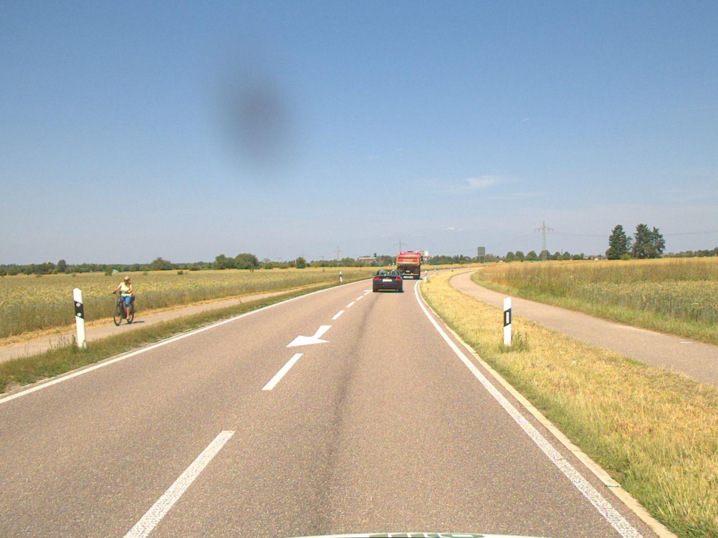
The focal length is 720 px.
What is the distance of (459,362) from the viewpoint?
1181 centimetres

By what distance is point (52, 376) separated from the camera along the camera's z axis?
10.2 meters

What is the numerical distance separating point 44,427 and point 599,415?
5.32 m

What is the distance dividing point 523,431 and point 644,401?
1.96m

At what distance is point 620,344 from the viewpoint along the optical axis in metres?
15.5

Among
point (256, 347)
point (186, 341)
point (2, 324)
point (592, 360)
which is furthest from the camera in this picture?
point (2, 324)

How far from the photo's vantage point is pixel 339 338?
15.2m

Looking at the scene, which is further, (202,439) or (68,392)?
(68,392)

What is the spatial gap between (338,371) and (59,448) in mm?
4851

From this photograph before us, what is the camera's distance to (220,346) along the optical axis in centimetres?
1369

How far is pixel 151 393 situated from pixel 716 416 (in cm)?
631

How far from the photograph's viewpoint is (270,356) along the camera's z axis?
1220 centimetres

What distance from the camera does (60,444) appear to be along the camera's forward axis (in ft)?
20.5

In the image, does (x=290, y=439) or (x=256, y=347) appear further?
(x=256, y=347)

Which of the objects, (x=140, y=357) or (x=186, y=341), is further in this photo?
(x=186, y=341)

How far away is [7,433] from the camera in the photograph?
22.1 ft

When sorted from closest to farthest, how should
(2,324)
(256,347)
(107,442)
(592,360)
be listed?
(107,442)
(592,360)
(256,347)
(2,324)

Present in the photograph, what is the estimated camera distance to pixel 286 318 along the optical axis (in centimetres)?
2059

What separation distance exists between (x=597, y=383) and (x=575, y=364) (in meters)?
1.68

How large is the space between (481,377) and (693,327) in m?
9.63

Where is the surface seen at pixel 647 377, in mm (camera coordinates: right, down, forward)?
(4035, 1450, 10003)

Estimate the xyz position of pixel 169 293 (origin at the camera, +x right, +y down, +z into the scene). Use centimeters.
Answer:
(-996, 124, 3865)

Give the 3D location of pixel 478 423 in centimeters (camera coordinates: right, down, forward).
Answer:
(117, 145, 709)
